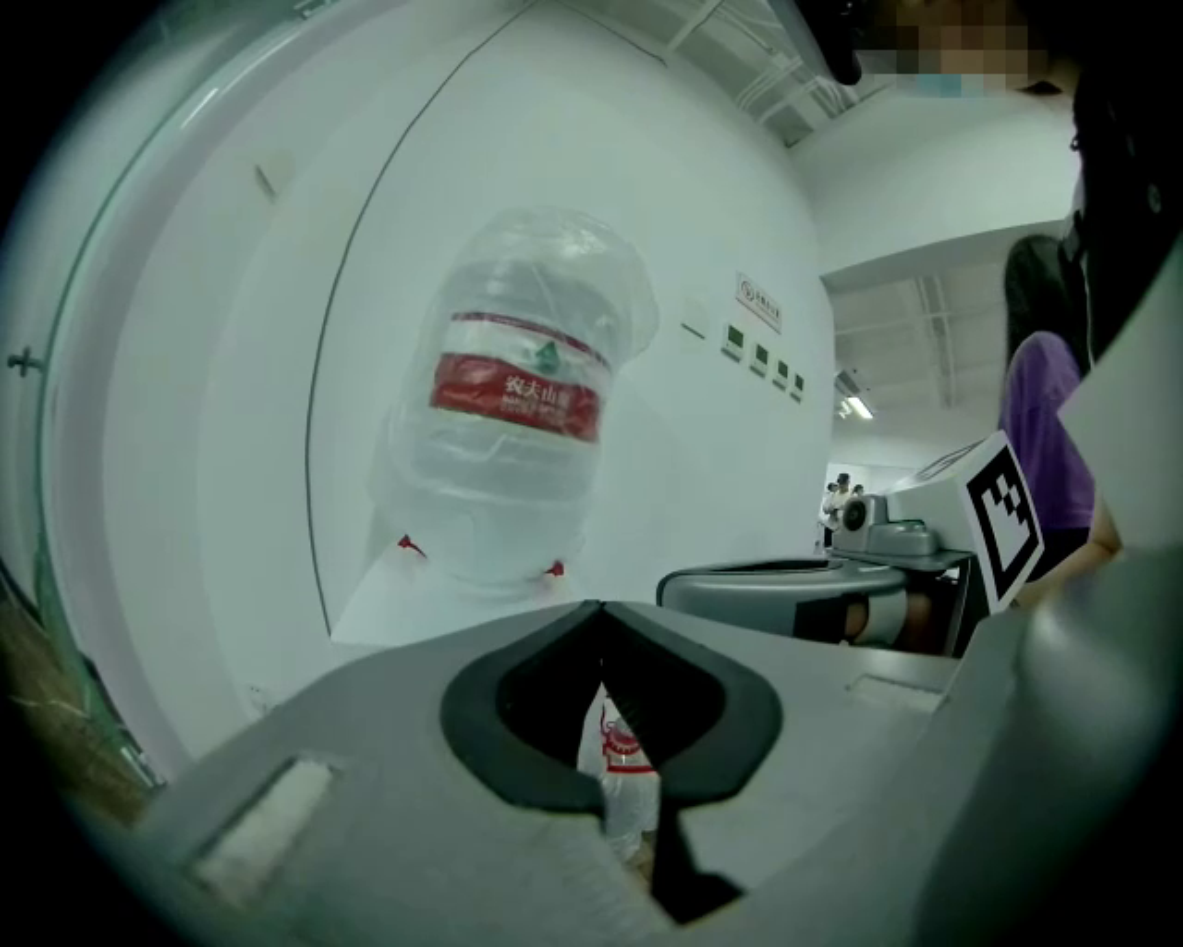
Determine the length of the red label seen at [487, 385]. Report lengths in centimetres. Answer in JSON.
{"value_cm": 16.7}

